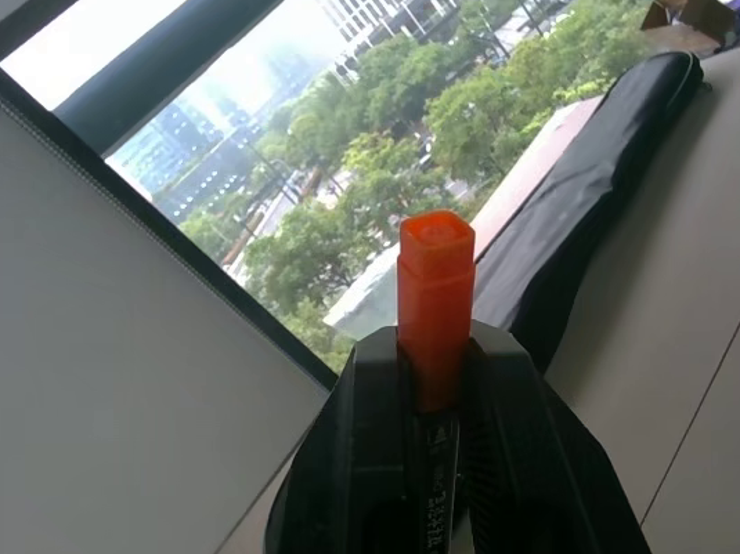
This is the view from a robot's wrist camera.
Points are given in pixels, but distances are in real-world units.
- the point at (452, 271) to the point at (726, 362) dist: 23 cm
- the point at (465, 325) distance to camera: 8 cm
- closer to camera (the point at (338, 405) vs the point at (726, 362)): the point at (338, 405)
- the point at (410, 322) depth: 8 cm
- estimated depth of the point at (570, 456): 6 cm
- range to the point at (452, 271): 8 cm
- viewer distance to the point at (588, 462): 6 cm
